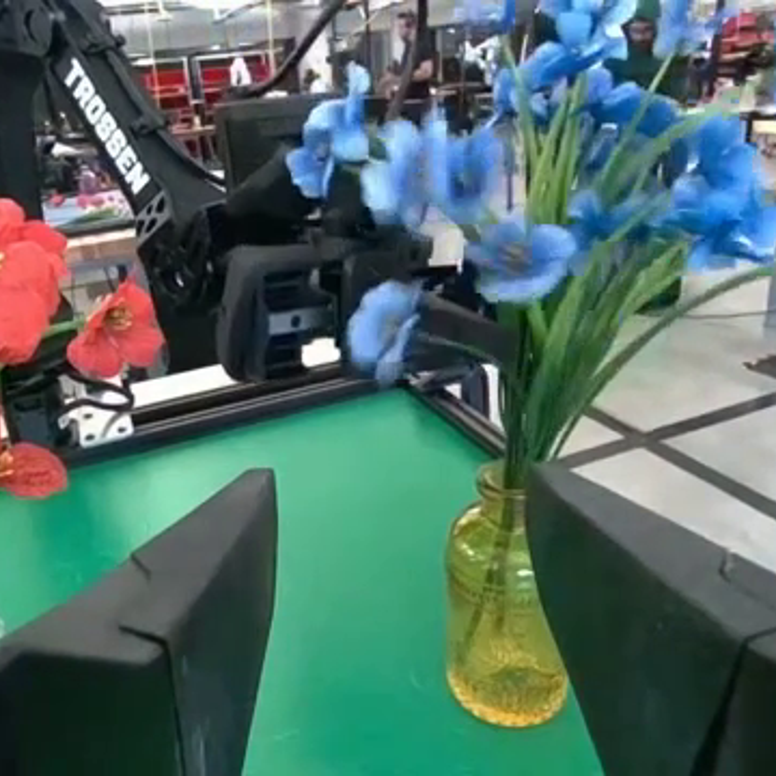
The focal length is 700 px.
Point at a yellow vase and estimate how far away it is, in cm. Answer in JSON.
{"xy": [505, 667], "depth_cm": 33.6}
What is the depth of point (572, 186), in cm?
23.7
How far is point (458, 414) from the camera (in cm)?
66.1
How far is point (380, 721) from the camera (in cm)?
36.5
